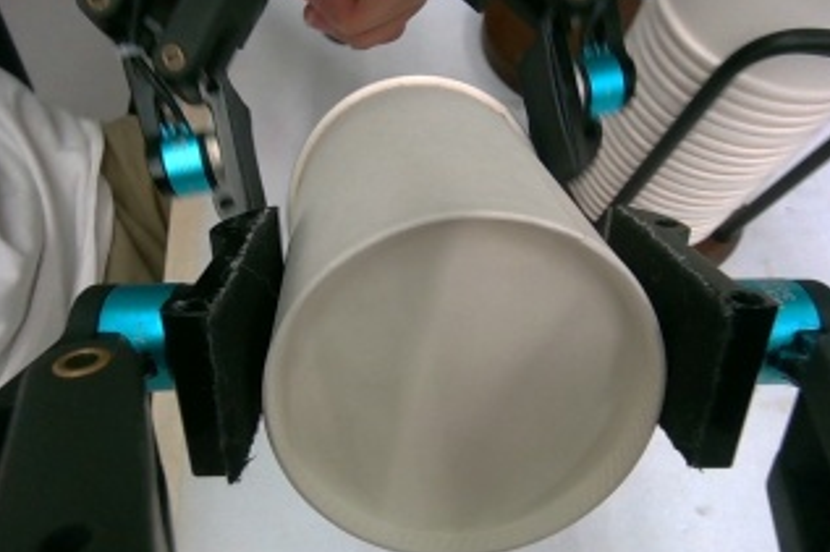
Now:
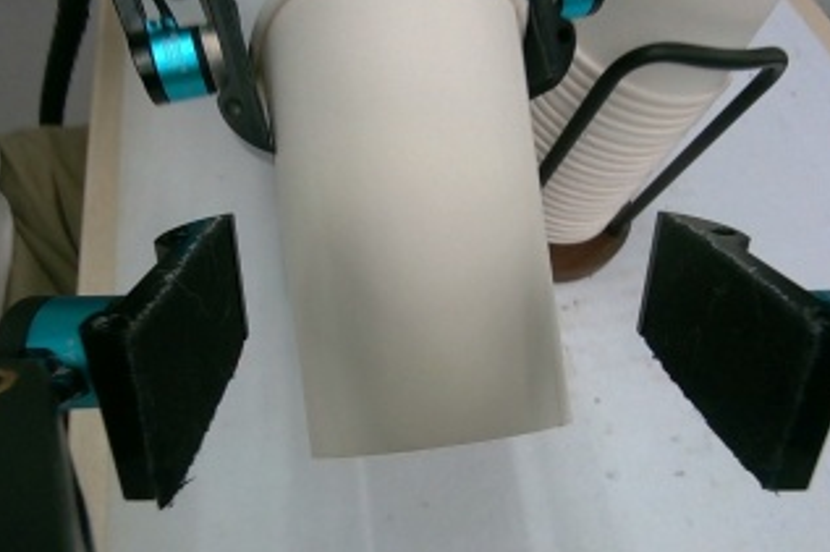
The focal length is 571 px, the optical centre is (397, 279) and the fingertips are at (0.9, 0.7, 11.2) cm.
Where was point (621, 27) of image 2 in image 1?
[742, 13]
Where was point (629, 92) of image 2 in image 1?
[750, 87]
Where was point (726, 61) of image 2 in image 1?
out of view
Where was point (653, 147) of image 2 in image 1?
[776, 147]
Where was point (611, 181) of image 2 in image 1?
[722, 184]
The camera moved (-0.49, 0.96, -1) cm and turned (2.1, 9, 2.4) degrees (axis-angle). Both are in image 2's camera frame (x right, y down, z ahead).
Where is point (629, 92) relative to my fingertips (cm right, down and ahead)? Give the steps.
Same point in image 1: (750, 87)
Lens distortion: small
Without the rotation = (750, 87) rotated by (-2.1, -9, -2.4) degrees = (626, 112)
Parallax in y = 112 − 92 = 20 px
Pixels from centre = 112 − 279 = -167 px
Depth = (focal length × move down − pixels from centre × move ahead) ÷ parallax = (571 × 0.96 − (-167) × (-1)) ÷ 20 = (548.16 − 167) ÷ 20 = 381.16 ÷ 20 = 19.1 cm
Right of the camera = (x − centre x) × depth ÷ focal length = (629 − 397) × 19.1 ÷ 571 = 7.8 cm
Down from the camera = (y − centre y) × depth ÷ focal length = (92 − 279) × 19.1 ÷ 571 = -6.3 cm
From the fingertips = (right, down, depth) − fingertips = (7.8, -6.3, 19.1) − (0.9, 0.7, 11.2) = (6.9, -7.0, 7.9) cm
Between the fingers? no
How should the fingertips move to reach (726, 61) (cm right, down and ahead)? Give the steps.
Same point in image 1: out of view, so can't triangulate
Depth by eye ≈ 17.5 cm
Right of the camera = (x − centre x) × depth ÷ focal length = (726 − 397) × 17.5 ÷ 571 = 10.1 cm
Down from the camera = (y − centre y) × depth ÷ focal length = (61 − 279) × 17.5 ÷ 571 = -6.7 cm
From the fingertips = (right, down, depth) − fingertips = (10.1, -6.7, 17.5) − (0.9, 0.7, 11.2) = (9.2, -7.4, 6.3) cm
Between the fingers? no
